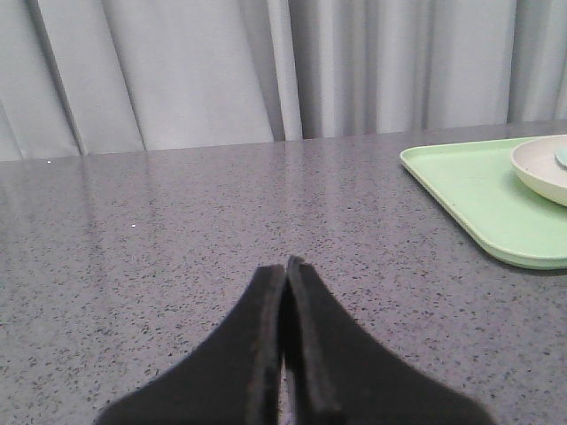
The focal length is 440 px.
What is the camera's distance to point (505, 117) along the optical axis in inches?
25.49

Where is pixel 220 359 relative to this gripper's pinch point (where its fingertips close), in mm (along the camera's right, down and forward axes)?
(-10, -7, -48)

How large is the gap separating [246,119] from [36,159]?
30.9cm

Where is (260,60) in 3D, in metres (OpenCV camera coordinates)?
(-0.032, -0.185, 0.603)

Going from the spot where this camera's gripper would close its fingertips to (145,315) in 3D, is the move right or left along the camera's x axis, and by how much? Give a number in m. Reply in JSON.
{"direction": "left", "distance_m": 0.085}

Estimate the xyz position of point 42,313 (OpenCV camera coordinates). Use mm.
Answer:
(-155, 76, 282)

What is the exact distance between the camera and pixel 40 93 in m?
0.596

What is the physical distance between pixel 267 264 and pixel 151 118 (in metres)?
0.387

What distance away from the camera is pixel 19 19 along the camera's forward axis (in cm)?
55.5

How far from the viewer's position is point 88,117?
0.612 m

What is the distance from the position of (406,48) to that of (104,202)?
0.430 m

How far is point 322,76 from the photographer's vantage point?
1.991 ft

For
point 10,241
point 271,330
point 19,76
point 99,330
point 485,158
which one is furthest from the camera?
point 19,76

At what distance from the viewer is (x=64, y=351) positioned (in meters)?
0.246

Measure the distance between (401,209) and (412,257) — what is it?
0.279ft

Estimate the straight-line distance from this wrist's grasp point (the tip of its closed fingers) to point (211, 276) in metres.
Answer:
0.200

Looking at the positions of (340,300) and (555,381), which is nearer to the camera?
(555,381)

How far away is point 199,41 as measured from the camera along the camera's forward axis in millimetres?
580

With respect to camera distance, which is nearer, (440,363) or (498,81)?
(440,363)

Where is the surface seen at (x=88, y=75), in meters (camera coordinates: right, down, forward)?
(-0.261, -0.158, 0.587)

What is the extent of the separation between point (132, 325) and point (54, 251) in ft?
0.477

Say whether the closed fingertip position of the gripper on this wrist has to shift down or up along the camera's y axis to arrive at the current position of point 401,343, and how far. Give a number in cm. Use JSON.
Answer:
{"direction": "down", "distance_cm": 4.6}

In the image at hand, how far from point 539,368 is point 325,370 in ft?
0.639

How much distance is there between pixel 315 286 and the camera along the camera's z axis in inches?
3.83

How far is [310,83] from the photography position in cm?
62.4

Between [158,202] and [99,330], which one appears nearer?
[99,330]

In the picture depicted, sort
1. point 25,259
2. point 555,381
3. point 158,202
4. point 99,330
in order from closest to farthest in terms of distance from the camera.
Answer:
point 555,381, point 99,330, point 25,259, point 158,202
